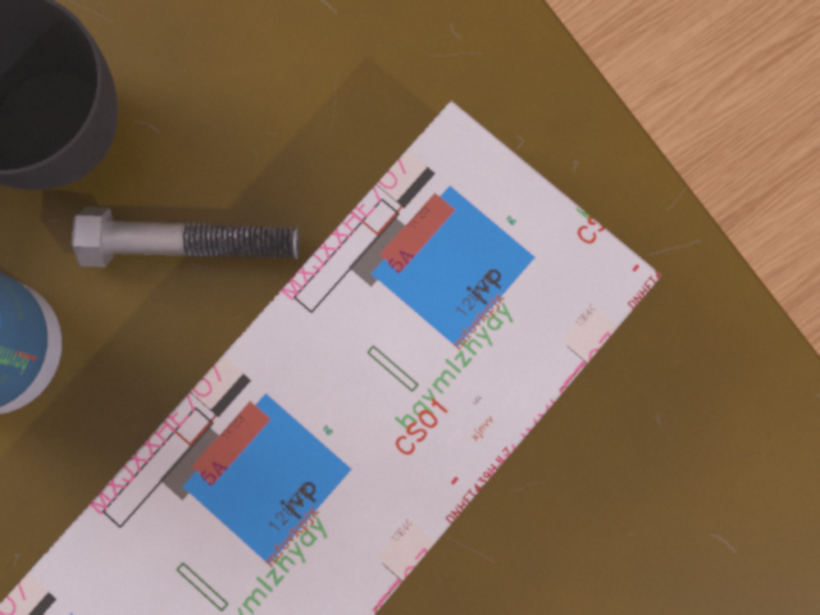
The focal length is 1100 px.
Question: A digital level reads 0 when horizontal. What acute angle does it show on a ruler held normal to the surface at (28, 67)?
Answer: 23°

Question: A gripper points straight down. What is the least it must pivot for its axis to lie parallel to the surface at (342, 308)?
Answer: 90°

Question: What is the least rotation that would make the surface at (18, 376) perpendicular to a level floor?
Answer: 0°

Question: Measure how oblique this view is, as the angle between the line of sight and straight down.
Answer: 8°

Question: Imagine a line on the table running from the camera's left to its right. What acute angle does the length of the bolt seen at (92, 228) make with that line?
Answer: 2°

